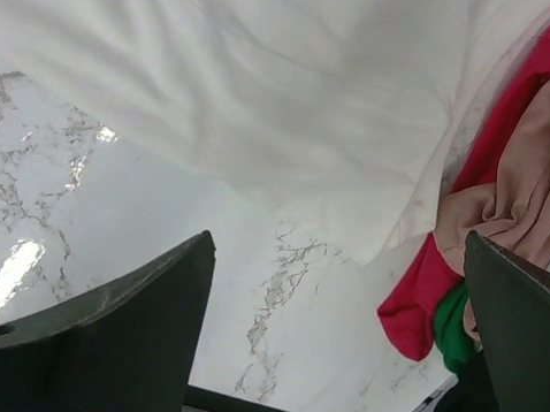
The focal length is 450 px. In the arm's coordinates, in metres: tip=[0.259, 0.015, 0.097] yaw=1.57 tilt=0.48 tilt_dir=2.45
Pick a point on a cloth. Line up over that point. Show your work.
Cloth: pixel (407, 309)
Going straight down, the gripper lands at: (286, 151)
Offset right in the picture: about 0.075 m
Offset up in the picture: about -0.131 m
Picture right, in the arm's axes = (cos(yaw), sin(yaw)) = (cos(1.57), sin(1.57)) = (0.001, 1.000)
Picture up, in the arm's axes = (-sin(yaw), cos(yaw)) = (-1.000, 0.001)
Move = offset right * picture right + offset up * picture up = 0.075 * (0.001, 1.000) + (-0.131) * (-1.000, 0.001) = (0.131, 0.075) m
Goal = tip + move = (0.259, 0.015) + (0.131, 0.075) = (0.390, 0.090) m
Length of the move = sqrt(0.131^2 + 0.075^2) = 0.151 m
Lined up before moving (within 0.02 m)? 0.151 >= 0.02, so no
